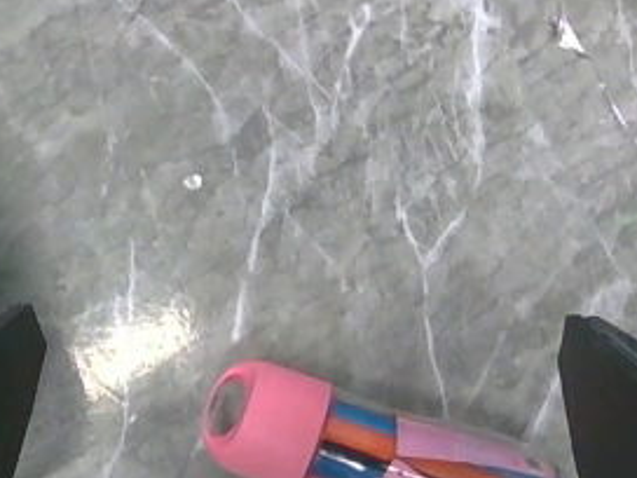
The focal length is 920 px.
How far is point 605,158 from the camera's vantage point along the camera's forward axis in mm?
397

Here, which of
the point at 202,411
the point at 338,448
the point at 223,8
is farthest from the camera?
the point at 223,8

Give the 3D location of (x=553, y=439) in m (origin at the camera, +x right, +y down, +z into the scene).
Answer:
(0.097, 0.082, 0.376)

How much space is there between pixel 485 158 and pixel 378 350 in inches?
3.71

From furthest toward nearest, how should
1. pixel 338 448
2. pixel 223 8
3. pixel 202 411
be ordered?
1. pixel 223 8
2. pixel 202 411
3. pixel 338 448

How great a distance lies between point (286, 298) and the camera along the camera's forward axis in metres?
0.372

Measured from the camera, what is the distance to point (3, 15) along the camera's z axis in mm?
375

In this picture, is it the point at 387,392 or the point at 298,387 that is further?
the point at 387,392

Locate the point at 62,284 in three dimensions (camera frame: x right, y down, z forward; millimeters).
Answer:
(-101, 18, 362)

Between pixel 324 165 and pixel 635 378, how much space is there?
0.905 ft

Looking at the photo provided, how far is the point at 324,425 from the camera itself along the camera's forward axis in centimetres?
32.8

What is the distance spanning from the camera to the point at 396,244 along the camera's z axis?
1.249ft

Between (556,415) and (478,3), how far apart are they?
18.0cm

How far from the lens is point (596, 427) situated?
130mm

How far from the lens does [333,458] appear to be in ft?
1.074

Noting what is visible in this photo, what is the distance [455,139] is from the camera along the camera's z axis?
0.390 meters

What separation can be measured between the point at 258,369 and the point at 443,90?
5.75 inches

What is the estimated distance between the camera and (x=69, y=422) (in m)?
0.355

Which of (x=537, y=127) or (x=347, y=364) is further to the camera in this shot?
(x=537, y=127)

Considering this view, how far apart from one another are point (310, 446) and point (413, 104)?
0.501 ft

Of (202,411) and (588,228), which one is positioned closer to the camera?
(202,411)

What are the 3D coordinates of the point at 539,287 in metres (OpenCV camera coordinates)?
(0.093, 0.020, 0.385)

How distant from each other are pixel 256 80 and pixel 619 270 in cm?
17.4
